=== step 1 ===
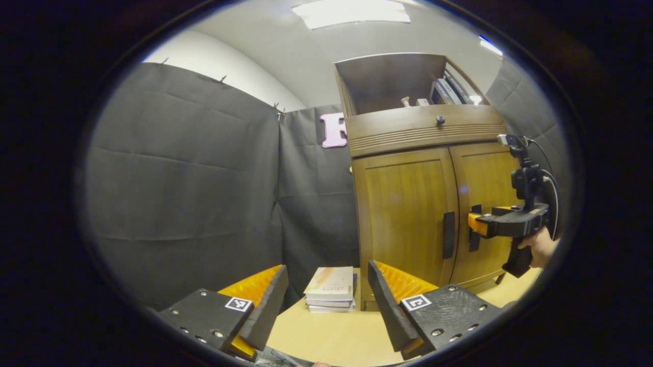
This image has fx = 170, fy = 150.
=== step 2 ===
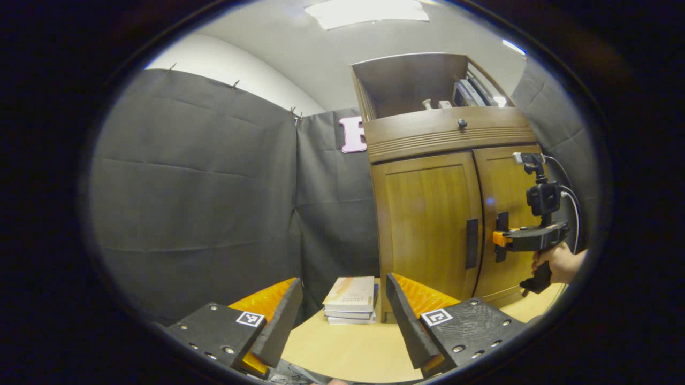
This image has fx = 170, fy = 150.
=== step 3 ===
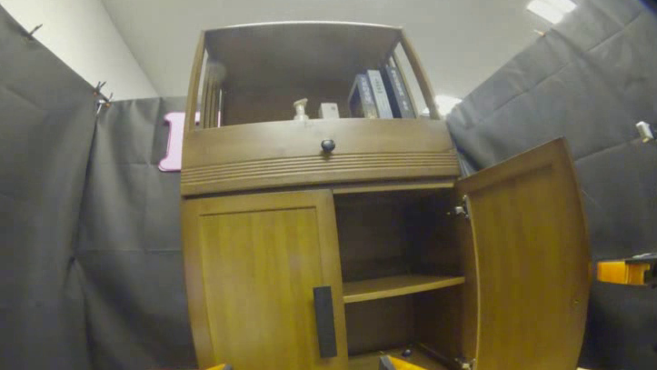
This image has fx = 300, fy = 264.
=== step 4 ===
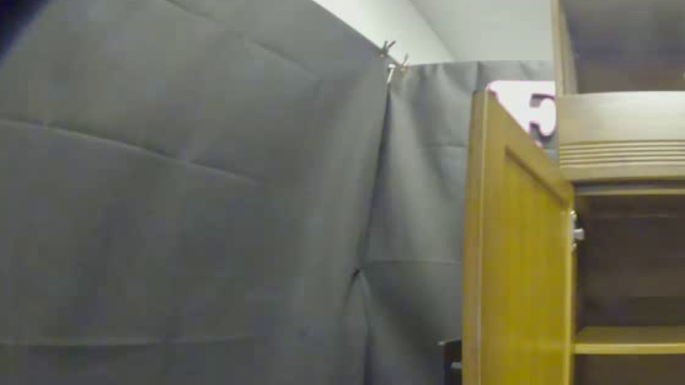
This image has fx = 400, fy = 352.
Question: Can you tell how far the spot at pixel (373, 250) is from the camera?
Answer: About 1063 millimetres.

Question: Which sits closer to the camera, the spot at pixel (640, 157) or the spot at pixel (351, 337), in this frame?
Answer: The spot at pixel (640, 157).

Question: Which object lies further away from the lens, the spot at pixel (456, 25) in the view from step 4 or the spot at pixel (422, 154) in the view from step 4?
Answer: The spot at pixel (456, 25) in the view from step 4.

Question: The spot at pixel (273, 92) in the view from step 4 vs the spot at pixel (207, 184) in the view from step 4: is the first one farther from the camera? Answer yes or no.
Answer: Yes.

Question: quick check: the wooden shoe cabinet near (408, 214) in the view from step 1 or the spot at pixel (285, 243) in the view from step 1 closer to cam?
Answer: The wooden shoe cabinet near (408, 214) in the view from step 1.

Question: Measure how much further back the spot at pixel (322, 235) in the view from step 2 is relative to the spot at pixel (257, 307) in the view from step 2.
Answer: About 936 millimetres.

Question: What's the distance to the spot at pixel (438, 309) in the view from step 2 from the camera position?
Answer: About 68 millimetres.

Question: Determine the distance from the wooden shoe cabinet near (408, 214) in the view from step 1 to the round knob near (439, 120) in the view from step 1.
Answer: About 293 millimetres.

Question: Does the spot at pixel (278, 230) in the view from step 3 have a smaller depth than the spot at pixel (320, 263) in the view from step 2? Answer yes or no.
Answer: Yes.

